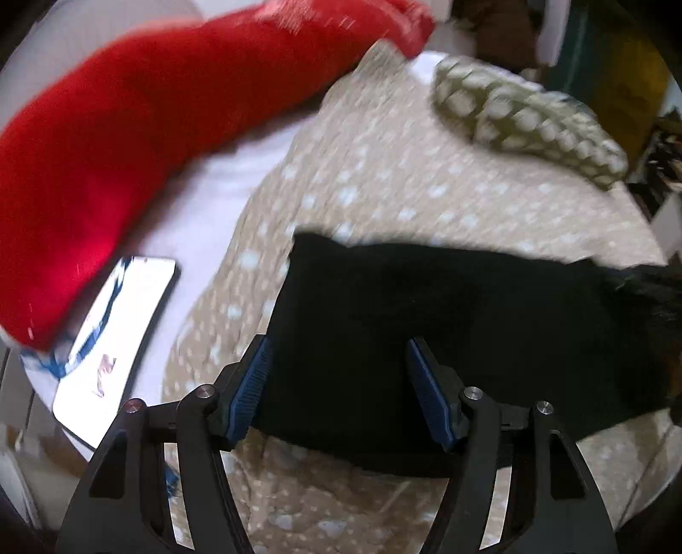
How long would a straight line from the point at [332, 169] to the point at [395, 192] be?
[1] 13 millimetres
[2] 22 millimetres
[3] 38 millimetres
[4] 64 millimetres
4
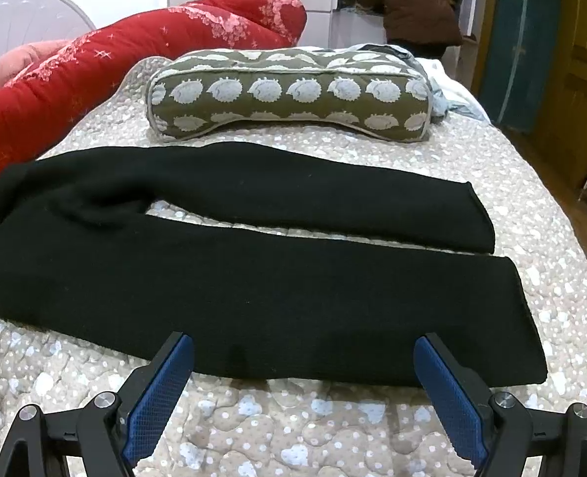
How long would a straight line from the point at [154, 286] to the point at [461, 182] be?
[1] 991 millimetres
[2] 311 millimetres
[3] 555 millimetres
2
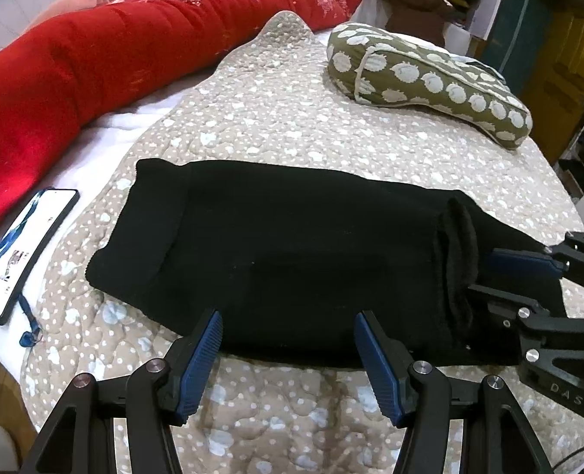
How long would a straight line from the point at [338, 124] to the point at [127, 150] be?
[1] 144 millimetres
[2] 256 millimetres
2
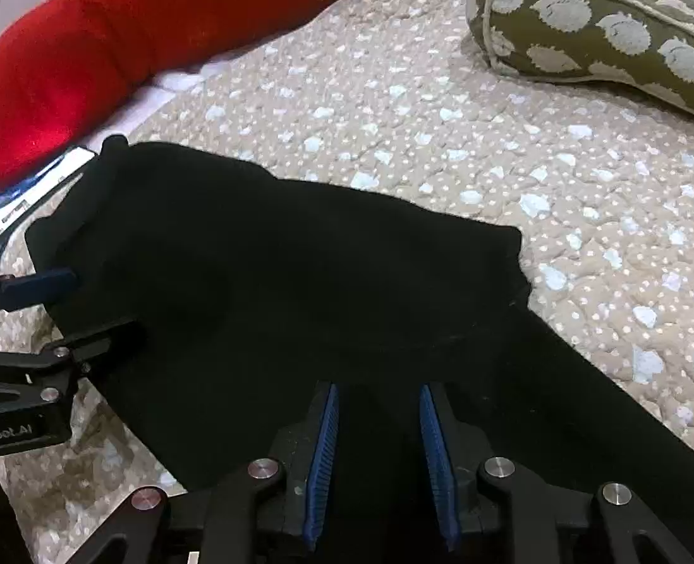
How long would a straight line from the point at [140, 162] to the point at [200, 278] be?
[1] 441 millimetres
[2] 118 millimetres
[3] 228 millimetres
2
